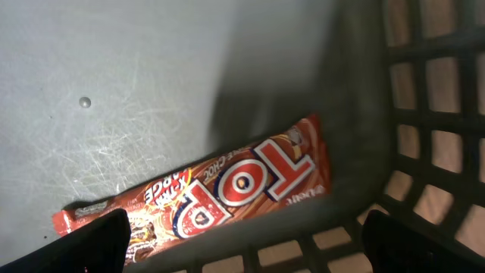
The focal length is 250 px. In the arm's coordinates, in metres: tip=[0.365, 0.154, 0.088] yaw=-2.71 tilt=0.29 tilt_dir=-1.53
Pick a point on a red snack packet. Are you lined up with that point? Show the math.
Red snack packet: pixel (271, 174)
Going straight down, the gripper lands at: (231, 173)
Error right in the picture ~ 0.024 m
Error up in the picture ~ 0.000 m
Picture right, in the arm's axes = (cos(yaw), sin(yaw)) = (cos(-2.71), sin(-2.71)) = (-0.908, -0.418)
Picture up, in the arm's axes = (-sin(yaw), cos(yaw)) = (0.418, -0.908)
Move = error right * picture right + error up * picture up = 0.024 * (-0.908, -0.418) + 0.000 * (0.418, -0.908) = (-0.022, -0.010) m
Goal = tip + move = (0.365, 0.154) + (-0.022, -0.010) = (0.343, 0.144) m
Length of the move = sqrt((-0.022)**2 + (-0.010)**2) = 0.024 m
Lined up (within 0.02 m)? 0.024 >= 0.02, so no
